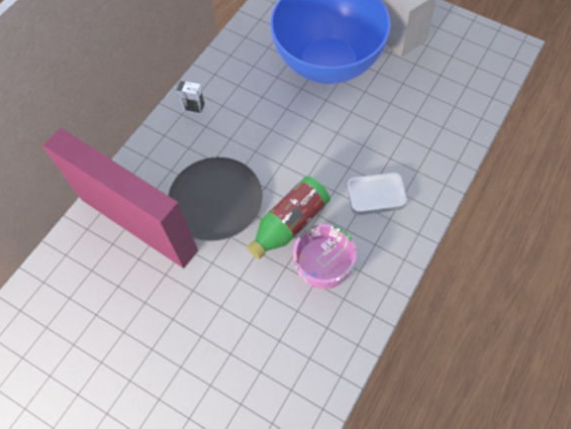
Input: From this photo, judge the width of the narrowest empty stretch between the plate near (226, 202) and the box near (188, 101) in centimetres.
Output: 10.4
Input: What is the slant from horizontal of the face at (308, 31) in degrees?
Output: 48
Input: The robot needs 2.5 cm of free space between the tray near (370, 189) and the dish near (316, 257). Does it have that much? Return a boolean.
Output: True
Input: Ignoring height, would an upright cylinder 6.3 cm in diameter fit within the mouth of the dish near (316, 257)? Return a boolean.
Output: True
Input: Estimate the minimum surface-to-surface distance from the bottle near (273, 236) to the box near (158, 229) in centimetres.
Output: 8.3
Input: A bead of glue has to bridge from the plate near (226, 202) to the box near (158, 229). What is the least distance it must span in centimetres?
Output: 0.8
